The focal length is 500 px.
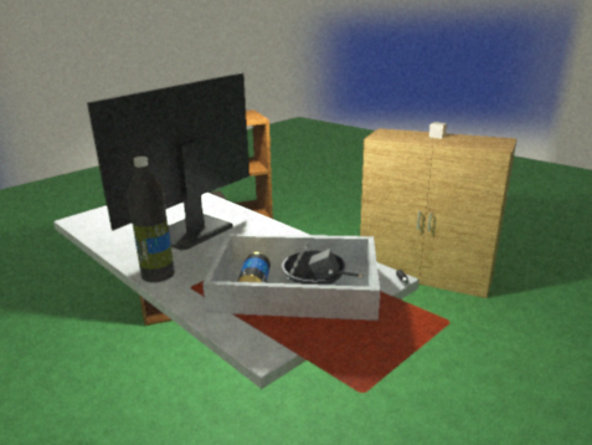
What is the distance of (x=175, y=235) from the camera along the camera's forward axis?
4.849ft

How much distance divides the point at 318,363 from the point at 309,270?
1.152 feet

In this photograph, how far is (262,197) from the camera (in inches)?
108.88

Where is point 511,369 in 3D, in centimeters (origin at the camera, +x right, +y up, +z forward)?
(97.8, -67.1, 235.0)

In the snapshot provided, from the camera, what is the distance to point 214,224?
154.9 centimetres

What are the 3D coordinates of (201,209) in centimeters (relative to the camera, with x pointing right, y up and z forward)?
(-28.5, 3.9, 149.4)

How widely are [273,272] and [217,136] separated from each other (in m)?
0.490

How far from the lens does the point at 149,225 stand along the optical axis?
118.3 centimetres

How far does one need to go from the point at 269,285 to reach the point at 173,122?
0.573 meters

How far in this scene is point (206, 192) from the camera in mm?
1531

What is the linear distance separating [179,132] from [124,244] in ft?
1.208

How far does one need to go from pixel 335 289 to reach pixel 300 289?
0.241 ft

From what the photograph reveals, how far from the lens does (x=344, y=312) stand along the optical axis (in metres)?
1.089

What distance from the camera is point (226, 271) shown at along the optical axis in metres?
1.266

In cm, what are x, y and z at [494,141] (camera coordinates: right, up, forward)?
(104.3, 42.8, 275.6)

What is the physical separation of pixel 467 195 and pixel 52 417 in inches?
89.44

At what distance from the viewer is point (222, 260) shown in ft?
4.012

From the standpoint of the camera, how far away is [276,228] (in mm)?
1539
